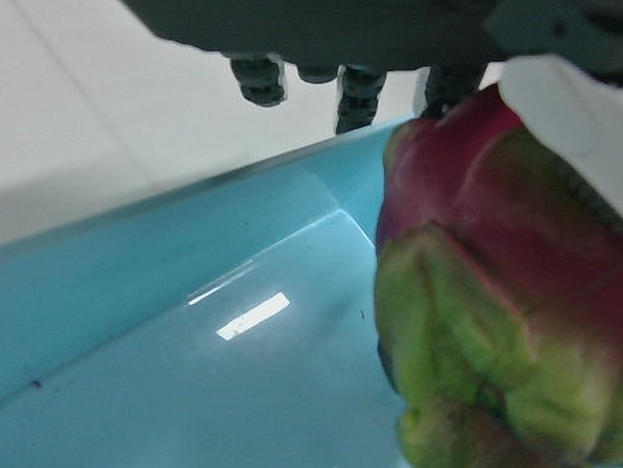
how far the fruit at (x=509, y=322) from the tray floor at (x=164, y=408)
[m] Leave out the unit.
0.183
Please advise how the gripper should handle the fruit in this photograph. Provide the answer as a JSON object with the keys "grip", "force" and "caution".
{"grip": "hold it around the broad middle of its body", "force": "gentle but steady", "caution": "avoid crushing the flesh or tearing the leafy scales"}
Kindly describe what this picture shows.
The picture shows a close view of a dragon fruit beside dark gripper parts, above a smooth, shiny open container resting on a pale surface.
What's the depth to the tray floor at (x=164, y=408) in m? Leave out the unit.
0.241
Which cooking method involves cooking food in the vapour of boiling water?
Steaming.
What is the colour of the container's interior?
The container's interior is light blue.
